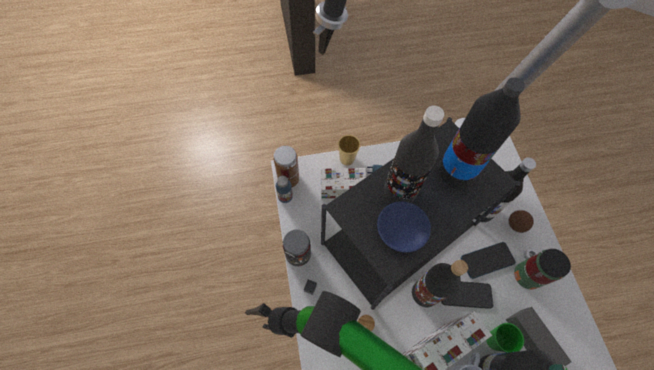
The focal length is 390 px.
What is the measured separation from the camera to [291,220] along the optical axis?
46.21 inches

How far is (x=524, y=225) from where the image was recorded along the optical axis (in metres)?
1.120

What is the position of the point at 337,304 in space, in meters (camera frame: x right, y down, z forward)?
(0.018, 0.210, 0.695)

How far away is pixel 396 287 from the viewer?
3.574 ft

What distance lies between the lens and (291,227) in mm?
1165

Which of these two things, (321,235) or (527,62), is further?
(321,235)

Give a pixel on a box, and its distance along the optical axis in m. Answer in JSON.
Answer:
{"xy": [449, 343], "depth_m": 0.848}

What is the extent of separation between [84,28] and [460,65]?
223.8cm

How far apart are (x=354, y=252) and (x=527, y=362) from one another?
49.7 centimetres

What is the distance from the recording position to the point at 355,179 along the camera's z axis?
1.150 m

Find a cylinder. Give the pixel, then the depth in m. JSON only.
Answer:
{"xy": [367, 321], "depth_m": 1.024}

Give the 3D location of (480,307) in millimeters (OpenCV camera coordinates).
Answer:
(416, 335, 1070)

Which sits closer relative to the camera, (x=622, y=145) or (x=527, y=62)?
(x=527, y=62)

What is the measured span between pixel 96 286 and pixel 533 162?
174.6 cm

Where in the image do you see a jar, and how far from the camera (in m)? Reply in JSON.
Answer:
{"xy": [287, 164], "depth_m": 1.086}

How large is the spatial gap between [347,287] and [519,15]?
7.379ft

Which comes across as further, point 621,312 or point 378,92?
point 378,92

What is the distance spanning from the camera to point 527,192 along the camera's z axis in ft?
4.036

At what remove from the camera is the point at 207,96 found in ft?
7.058

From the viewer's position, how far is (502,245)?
114.5cm
